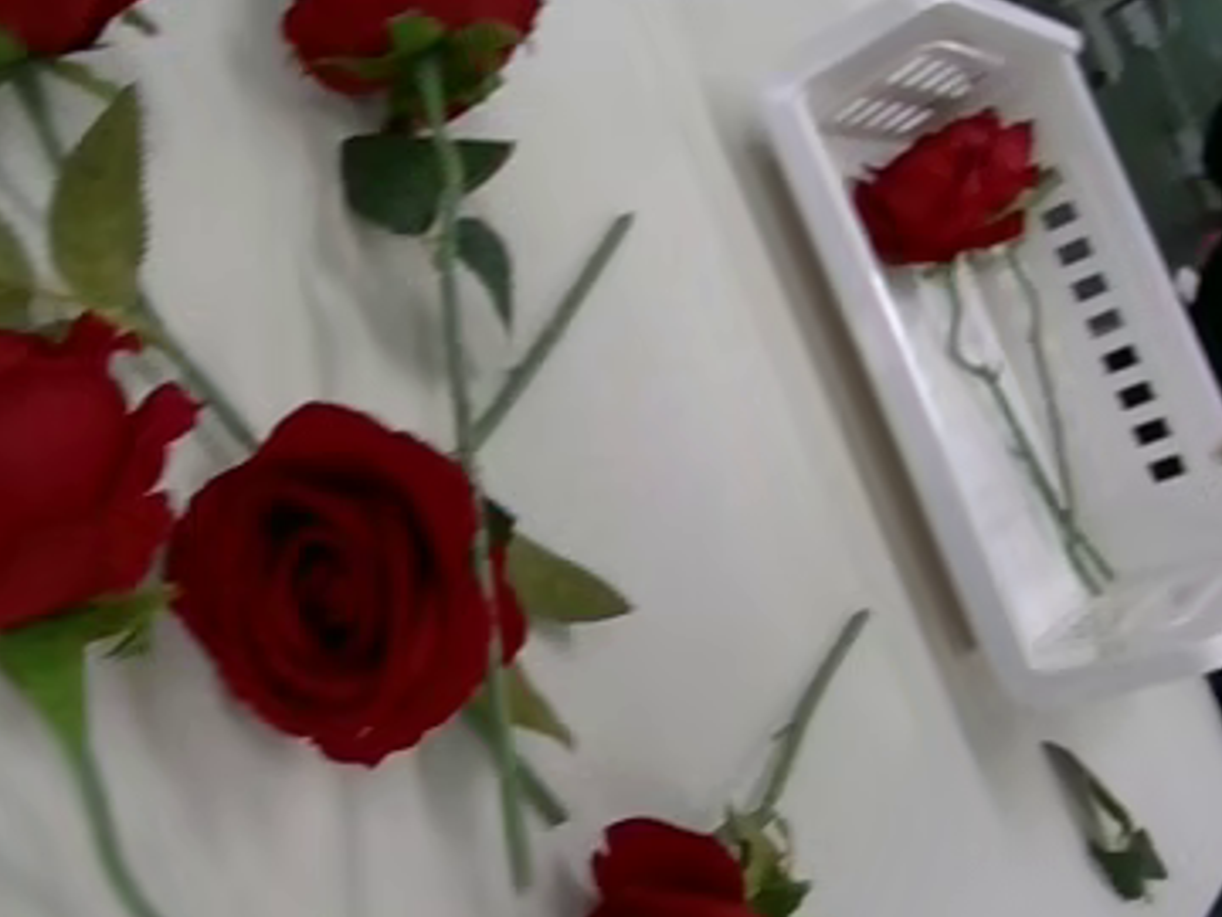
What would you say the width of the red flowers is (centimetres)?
~8.2 centimetres.

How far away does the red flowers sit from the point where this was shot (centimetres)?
~33.7 centimetres.

